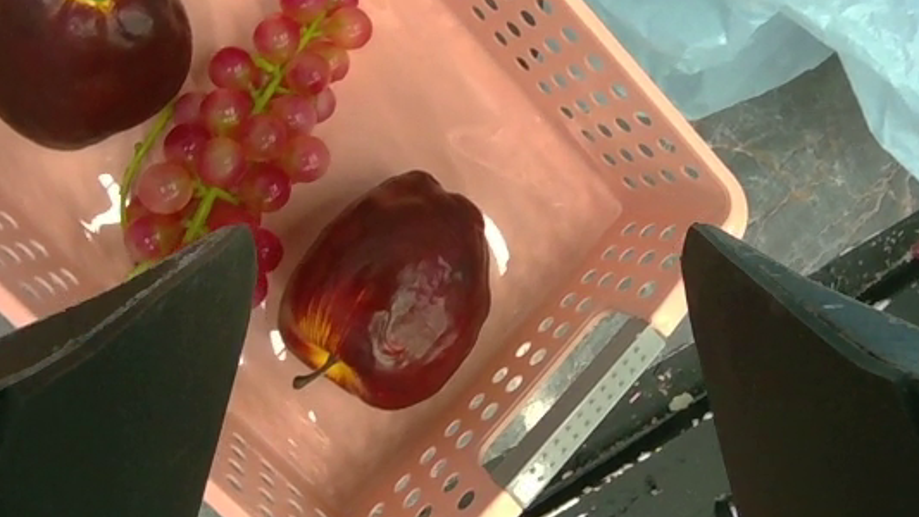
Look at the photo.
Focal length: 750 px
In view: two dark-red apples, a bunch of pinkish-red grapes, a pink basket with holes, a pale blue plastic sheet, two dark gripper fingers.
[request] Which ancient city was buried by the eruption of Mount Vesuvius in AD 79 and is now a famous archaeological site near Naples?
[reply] Pompeii was buried by the eruption of Mount Vesuvius in AD 79.
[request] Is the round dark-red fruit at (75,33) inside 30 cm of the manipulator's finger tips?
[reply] yes
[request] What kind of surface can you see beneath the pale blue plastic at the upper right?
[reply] It is a grey surface with a veined, stone-like pattern.
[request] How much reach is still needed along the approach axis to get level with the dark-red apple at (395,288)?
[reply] about 5.0 cm
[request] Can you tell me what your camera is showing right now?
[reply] My two dark gripper fingers are over a pink perforated basket holding two dark-red apples and a bunch of pinkish-red grapes.
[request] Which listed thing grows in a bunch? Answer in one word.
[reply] Grapes
